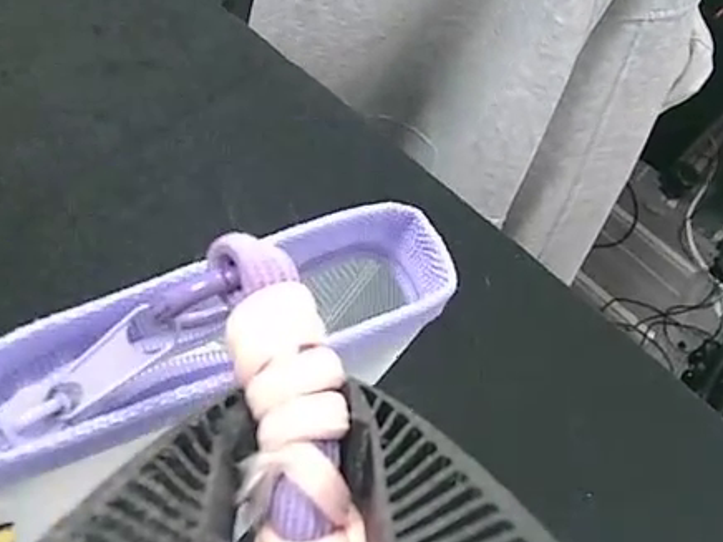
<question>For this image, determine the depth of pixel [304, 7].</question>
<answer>0.572 meters</answer>
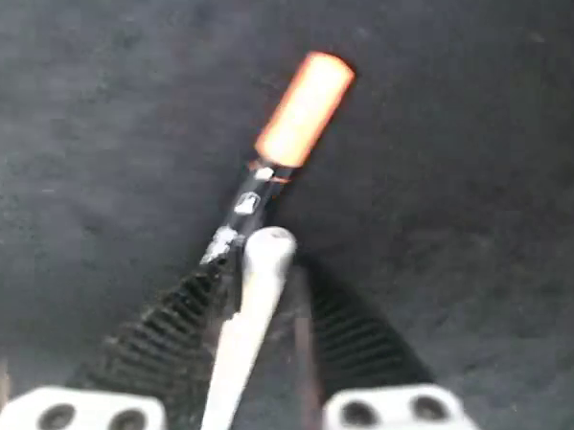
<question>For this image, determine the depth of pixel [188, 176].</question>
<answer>0.114 meters</answer>
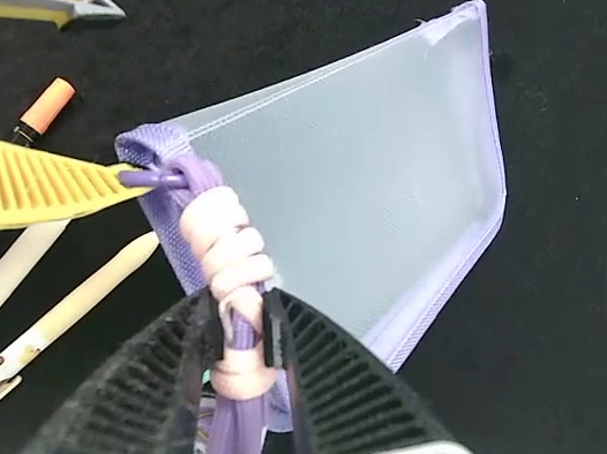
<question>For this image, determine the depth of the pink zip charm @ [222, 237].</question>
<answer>0.129 meters</answer>
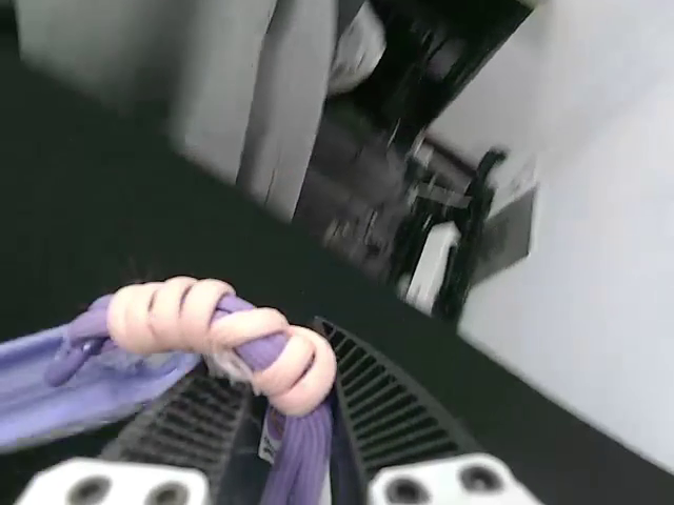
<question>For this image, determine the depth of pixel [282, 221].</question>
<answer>0.438 meters</answer>
